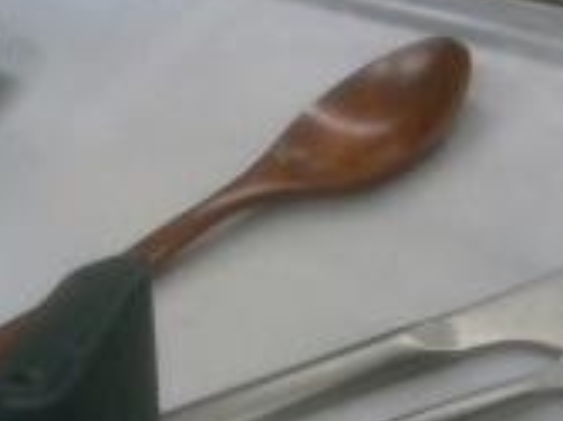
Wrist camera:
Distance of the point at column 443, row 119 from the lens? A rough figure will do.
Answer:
Somewhere near 21 centimetres.
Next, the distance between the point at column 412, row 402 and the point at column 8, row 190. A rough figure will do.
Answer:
It comes to 17 centimetres.
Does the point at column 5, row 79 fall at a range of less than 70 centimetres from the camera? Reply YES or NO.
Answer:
YES.
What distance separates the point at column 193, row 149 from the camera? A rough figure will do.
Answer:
About 25 centimetres from the camera.
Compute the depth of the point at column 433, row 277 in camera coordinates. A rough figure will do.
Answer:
Estimated at 19 centimetres.
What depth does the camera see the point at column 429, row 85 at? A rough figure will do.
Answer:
21 centimetres, roughly.
